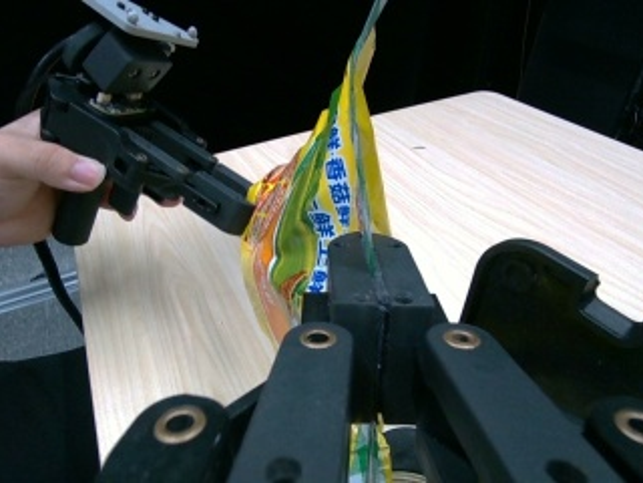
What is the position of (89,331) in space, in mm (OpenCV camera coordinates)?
(-164, 63, 309)

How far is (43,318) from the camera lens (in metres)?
1.15

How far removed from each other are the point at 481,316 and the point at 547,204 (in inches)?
13.84

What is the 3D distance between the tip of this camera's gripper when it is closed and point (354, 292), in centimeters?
2.9

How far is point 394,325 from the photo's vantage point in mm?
80

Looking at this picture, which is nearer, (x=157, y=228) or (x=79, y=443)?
(x=79, y=443)

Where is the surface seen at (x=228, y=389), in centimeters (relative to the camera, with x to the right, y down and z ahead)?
(-5.7, 9.1, 26.8)

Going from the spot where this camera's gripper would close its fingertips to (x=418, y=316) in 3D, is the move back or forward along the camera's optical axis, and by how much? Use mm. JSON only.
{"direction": "back", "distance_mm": 33}

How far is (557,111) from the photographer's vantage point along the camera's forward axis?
4.726ft

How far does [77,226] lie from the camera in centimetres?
29.6

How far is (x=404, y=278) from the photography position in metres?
0.09

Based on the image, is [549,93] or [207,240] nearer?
[207,240]

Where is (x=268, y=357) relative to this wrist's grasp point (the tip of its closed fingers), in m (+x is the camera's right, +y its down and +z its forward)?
(-0.045, 0.070, 0.175)

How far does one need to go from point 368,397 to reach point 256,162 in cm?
44.4

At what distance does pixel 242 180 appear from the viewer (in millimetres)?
285

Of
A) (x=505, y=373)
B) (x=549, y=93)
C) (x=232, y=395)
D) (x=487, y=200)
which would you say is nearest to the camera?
(x=505, y=373)

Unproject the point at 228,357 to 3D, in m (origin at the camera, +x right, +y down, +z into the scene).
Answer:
(-0.061, 0.076, 0.287)

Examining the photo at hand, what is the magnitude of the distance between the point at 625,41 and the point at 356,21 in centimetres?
78.7

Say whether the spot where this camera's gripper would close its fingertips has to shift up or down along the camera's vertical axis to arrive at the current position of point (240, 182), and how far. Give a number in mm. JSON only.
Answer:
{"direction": "up", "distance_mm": 44}

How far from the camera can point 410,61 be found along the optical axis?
4.790 feet

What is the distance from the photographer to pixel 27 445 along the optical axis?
31.6cm

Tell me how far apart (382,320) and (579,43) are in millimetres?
1583

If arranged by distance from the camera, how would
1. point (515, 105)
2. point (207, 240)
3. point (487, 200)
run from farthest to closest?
point (515, 105) → point (487, 200) → point (207, 240)

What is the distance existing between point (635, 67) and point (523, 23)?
13.79 inches

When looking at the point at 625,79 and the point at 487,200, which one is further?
the point at 625,79

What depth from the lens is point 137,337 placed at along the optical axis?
303 millimetres
